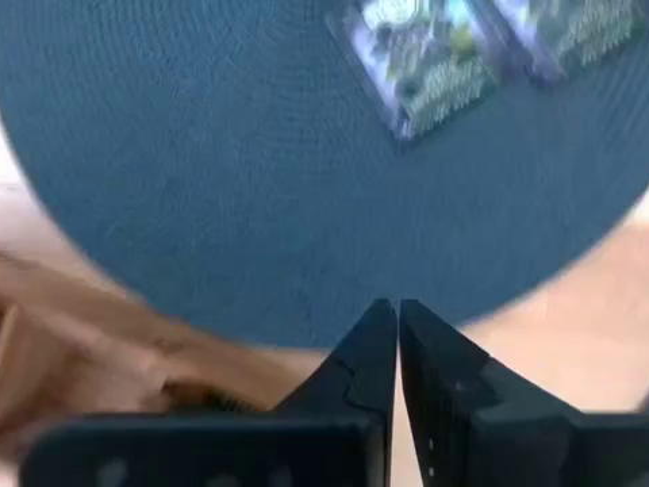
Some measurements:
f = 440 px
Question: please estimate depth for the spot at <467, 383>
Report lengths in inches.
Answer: 2.5in

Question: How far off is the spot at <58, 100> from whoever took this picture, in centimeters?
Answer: 25.8cm

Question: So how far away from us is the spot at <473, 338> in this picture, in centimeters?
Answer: 19.9cm

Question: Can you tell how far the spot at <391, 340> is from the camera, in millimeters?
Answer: 78mm

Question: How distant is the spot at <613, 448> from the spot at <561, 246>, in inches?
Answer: 7.0in

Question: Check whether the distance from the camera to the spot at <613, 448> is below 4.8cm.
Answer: yes

